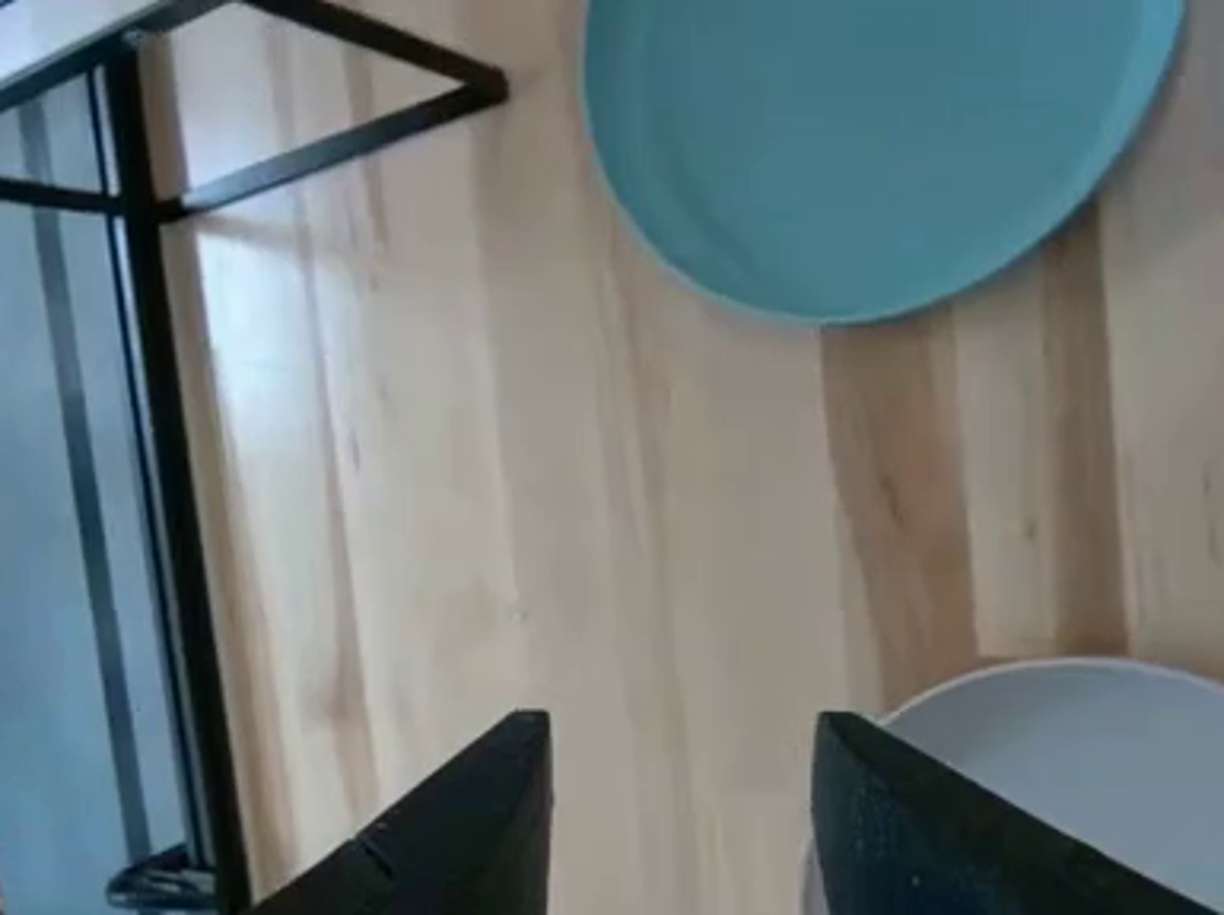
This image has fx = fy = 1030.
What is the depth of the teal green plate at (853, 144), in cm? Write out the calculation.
Real size: about 16.3 cm
Edges: (602, 162), (1114, 162)
Size in the image = 1114 - 602 = 512 px
Distance = focal length * real size / size in the image = 1030 * 16.3 / 512 = 32.8 cm
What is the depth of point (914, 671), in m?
0.346
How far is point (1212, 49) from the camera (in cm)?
28.3
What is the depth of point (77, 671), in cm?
200.2
